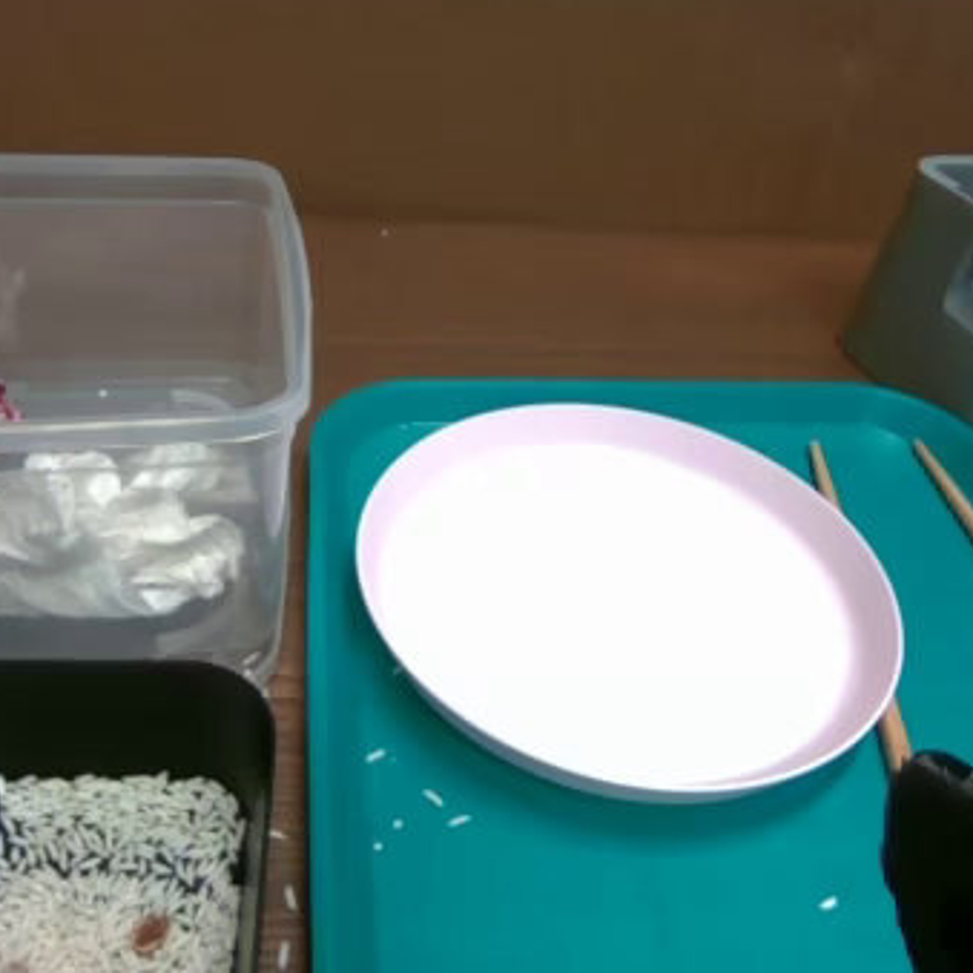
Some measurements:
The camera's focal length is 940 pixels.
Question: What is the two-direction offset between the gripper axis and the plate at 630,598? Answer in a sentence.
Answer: The alignment correction needed for the plate at 630,598 in the gripper frame is 66mm right and 119mm down.

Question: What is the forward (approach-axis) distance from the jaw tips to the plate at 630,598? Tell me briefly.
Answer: About 207mm.

